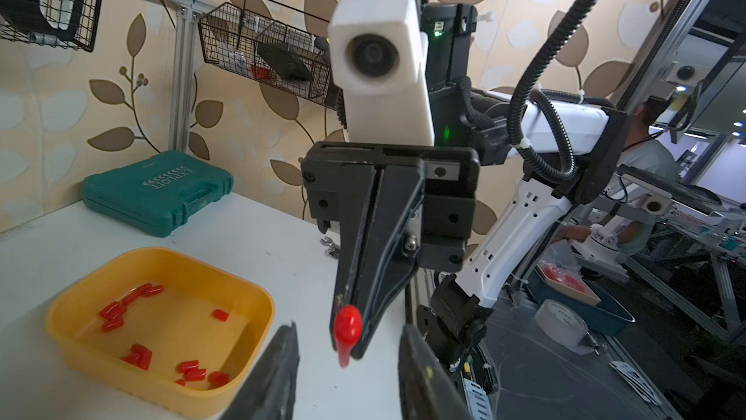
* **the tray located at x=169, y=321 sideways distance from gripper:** 26.2 cm left.
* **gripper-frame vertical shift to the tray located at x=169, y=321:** 27.0 cm down.
